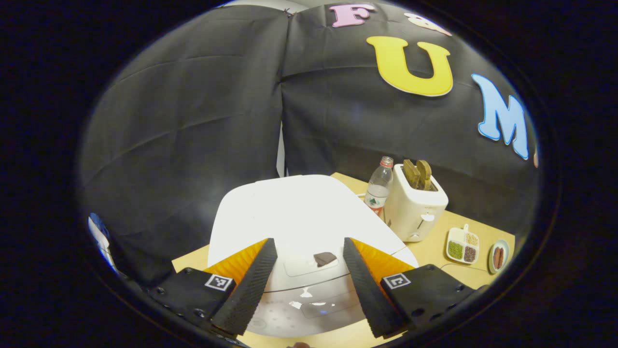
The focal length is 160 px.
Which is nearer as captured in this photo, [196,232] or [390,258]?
[390,258]

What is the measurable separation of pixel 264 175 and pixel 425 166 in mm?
762

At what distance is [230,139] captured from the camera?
651mm

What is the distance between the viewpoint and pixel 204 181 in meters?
0.634

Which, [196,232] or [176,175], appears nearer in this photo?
[176,175]

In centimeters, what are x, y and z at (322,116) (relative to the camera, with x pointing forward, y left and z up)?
(66.7, -6.5, 31.8)

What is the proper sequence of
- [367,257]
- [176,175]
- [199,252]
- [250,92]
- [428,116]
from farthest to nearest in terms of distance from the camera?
[250,92], [176,175], [428,116], [199,252], [367,257]

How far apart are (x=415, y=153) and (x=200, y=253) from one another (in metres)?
0.823

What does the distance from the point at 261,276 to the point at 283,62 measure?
3.245 feet

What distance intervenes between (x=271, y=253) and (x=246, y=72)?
2.750 ft

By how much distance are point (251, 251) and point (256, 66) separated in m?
0.869

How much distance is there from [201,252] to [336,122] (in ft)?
2.482

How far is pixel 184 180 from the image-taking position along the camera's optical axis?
555mm

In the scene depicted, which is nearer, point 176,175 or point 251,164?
point 176,175

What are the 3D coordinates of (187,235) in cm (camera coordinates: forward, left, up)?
(61.1, 69.1, -38.0)

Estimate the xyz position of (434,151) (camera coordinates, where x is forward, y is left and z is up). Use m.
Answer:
(0.425, -0.466, 0.109)

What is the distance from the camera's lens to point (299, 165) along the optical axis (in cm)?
90.1

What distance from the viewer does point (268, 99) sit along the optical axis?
68.9 centimetres

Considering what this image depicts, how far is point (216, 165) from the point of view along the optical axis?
0.647m

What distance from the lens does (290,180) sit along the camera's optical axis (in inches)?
13.27

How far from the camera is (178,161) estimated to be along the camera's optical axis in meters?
0.510

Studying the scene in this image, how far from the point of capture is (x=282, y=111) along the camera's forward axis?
31.25 inches

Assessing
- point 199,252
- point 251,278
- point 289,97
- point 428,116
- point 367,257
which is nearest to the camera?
point 251,278
